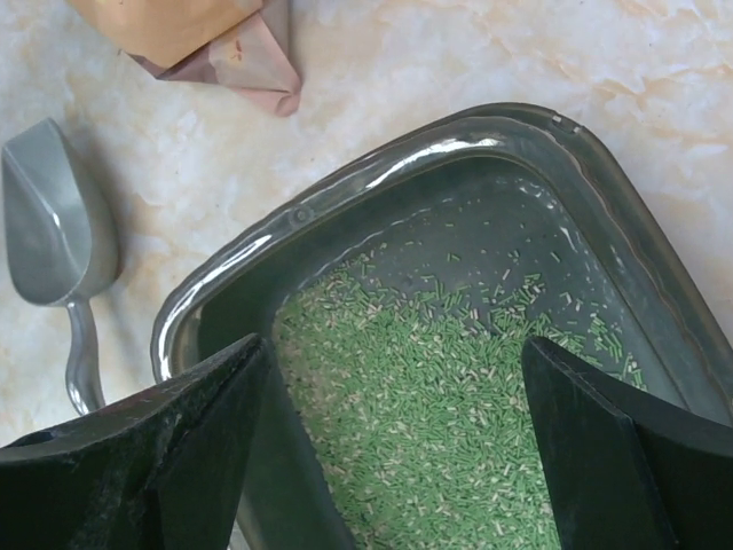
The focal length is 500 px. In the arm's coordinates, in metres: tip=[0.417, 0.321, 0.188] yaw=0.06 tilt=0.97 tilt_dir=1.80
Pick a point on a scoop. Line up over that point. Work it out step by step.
Scoop: at (62, 237)
Going straight down, the gripper lands at: (466, 333)
Gap right in the image ≈ -0.318 m
Gap up in the image ≈ 0.071 m
Image right, in the arm's axes = (cos(yaw), sin(yaw)) = (cos(0.06), sin(0.06)) = (0.998, 0.060)
Image up, in the arm's axes = (-sin(yaw), cos(yaw)) = (-0.060, 0.998)
Move = gap right · image right + gap up · image up = -0.318 · (0.998, 0.060) + 0.071 · (-0.060, 0.998) = (-0.322, 0.052) m
Target = tip + move = (0.417, 0.321) + (-0.322, 0.052) = (0.095, 0.373) m
Distance to move = √((-0.322)² + 0.052²) = 0.326 m
Lined up already (within 0.02 m)? 0.326 ≥ 0.02, so no
